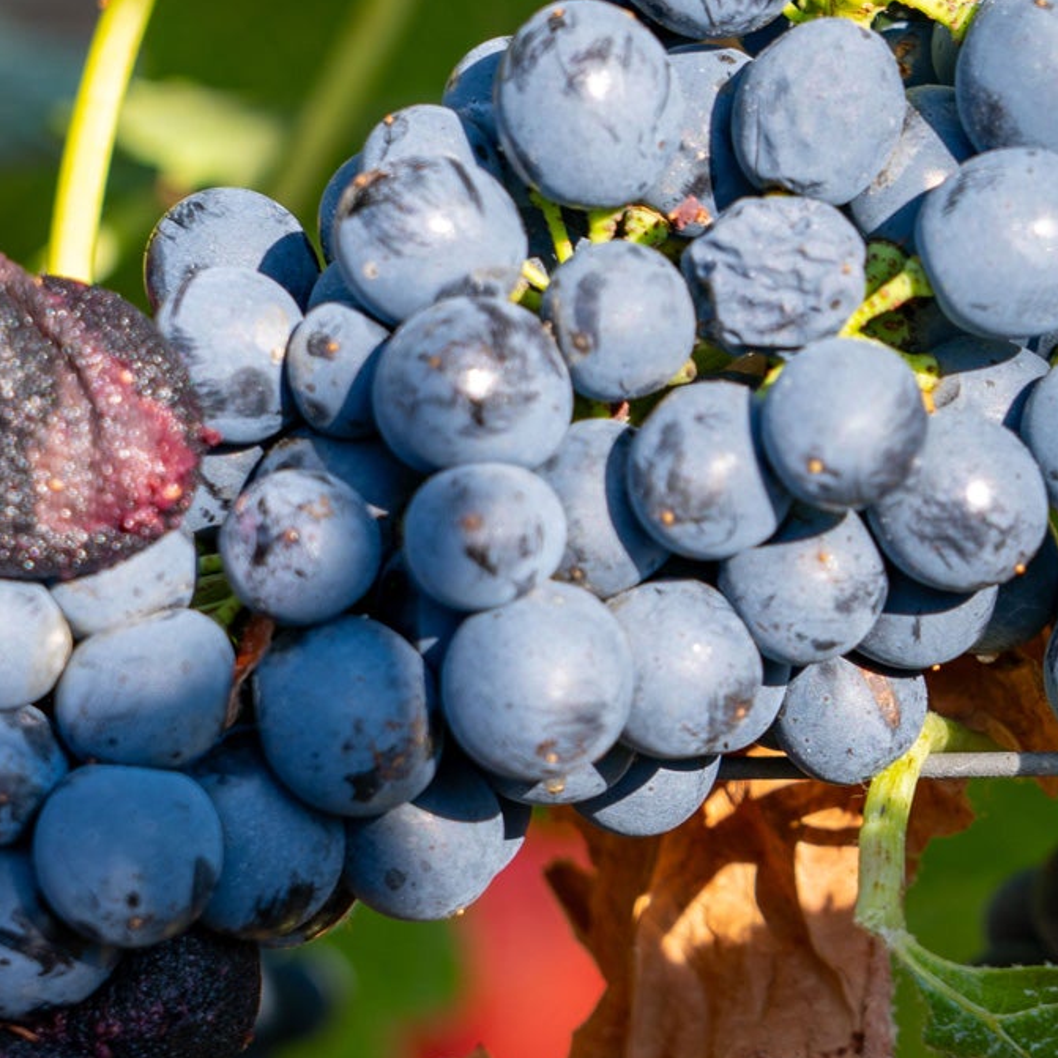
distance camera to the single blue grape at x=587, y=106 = 0.215 m
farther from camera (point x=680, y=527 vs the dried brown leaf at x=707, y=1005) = the dried brown leaf at x=707, y=1005
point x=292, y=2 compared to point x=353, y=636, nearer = point x=353, y=636
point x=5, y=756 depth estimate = 0.215 m
